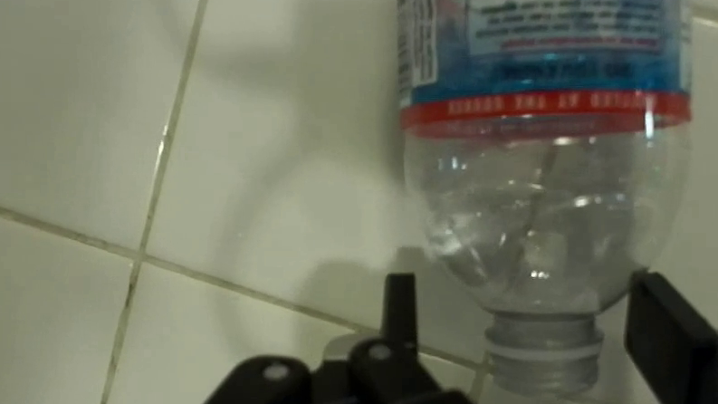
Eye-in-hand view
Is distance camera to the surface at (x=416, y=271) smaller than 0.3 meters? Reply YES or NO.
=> YES
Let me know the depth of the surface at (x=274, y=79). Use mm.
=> 199 millimeters
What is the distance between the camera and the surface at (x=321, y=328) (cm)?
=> 19.8 centimeters
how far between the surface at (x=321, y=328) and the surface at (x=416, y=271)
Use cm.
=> 3.4 centimeters
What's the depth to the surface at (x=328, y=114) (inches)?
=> 7.7 inches
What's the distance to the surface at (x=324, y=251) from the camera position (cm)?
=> 19.7 centimeters
